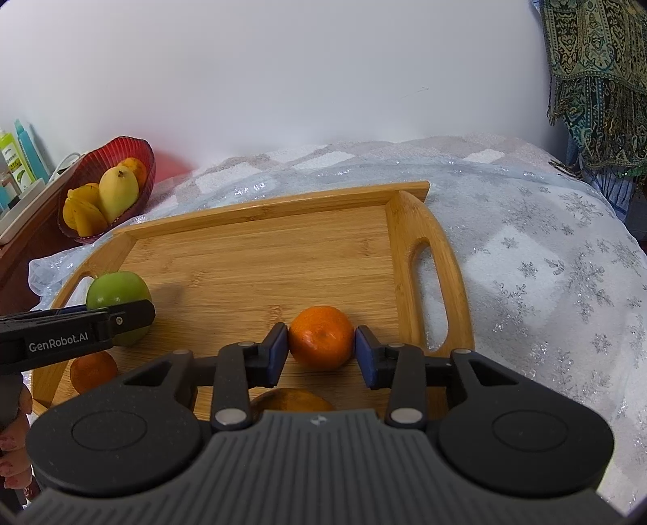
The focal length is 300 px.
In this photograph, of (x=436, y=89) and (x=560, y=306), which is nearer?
(x=560, y=306)

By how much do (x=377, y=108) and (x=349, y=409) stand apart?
0.460 meters

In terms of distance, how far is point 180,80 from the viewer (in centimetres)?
42.9

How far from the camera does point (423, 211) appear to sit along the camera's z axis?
8.26 inches

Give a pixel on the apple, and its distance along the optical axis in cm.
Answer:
(117, 292), 18.6 cm

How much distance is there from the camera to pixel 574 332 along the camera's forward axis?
0.148 m

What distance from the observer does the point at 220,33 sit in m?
0.371

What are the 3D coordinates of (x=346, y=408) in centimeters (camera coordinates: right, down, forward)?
(1.4, 8.1, 14.8)

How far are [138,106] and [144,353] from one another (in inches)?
19.84

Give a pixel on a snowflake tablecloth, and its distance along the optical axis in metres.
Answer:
(546, 282), 0.182 metres

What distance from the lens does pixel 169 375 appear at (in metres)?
0.071

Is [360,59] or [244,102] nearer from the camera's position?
[360,59]

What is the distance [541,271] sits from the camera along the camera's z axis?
0.190 m

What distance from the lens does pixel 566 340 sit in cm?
14.6

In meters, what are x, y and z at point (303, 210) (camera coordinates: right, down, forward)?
(-0.016, -0.046, 0.285)

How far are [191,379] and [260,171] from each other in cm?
40.7

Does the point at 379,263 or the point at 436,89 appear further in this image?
the point at 436,89

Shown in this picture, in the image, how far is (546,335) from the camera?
6.05 inches

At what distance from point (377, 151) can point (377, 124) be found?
88 millimetres

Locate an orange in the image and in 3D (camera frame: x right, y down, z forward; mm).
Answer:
(322, 337), at (1, 37, 135)
